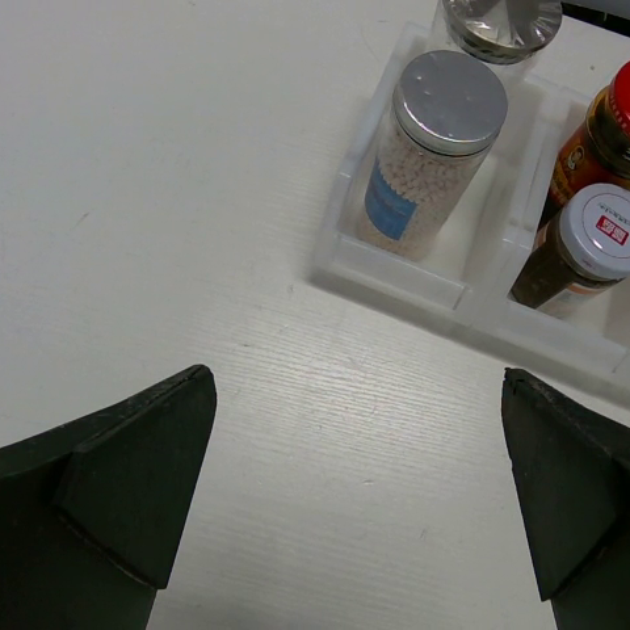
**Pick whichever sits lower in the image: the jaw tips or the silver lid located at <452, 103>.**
the jaw tips

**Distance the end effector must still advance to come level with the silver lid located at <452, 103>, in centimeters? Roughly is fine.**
16 centimeters

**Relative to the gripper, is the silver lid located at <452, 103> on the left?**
no

